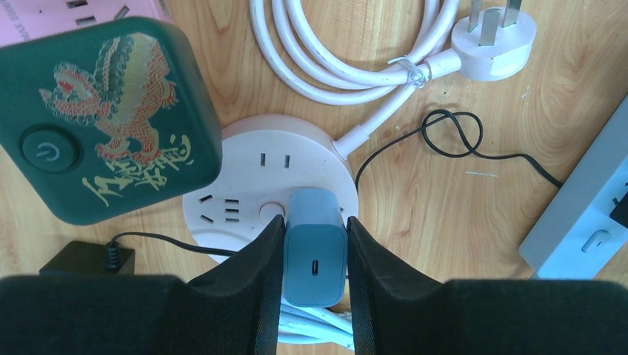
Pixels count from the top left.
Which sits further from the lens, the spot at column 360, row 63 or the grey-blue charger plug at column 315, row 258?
The spot at column 360, row 63 is deeper.
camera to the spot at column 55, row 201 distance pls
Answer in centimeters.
Roughly 10.0 centimeters.
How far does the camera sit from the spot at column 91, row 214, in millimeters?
Maybe 105 millimeters.
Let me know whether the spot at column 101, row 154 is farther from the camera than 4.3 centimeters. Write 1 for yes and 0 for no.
1
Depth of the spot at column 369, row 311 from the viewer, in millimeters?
I'd say 69 millimeters.
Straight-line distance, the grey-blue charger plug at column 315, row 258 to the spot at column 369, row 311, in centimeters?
5.9 centimeters or so.
